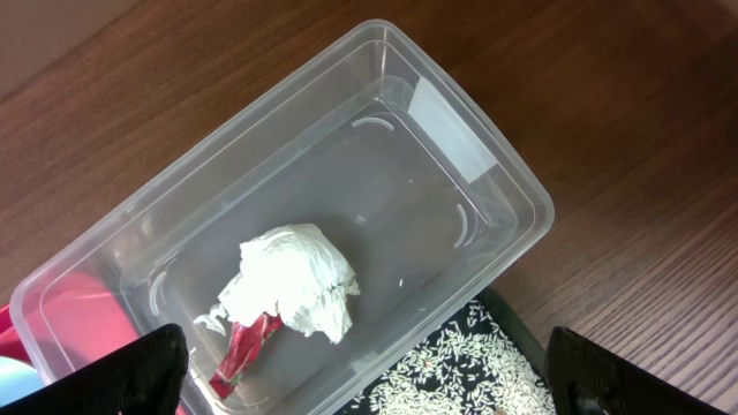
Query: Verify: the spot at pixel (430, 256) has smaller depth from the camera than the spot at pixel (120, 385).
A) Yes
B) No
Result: B)
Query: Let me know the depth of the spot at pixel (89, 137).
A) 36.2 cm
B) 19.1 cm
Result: A)
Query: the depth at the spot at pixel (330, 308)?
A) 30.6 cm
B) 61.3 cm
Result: A)
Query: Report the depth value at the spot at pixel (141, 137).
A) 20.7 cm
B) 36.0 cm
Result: B)
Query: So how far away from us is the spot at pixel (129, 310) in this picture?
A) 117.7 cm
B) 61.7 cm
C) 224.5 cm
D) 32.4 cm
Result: D)
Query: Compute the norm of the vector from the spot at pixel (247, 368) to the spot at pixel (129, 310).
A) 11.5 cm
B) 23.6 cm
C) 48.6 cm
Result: A)
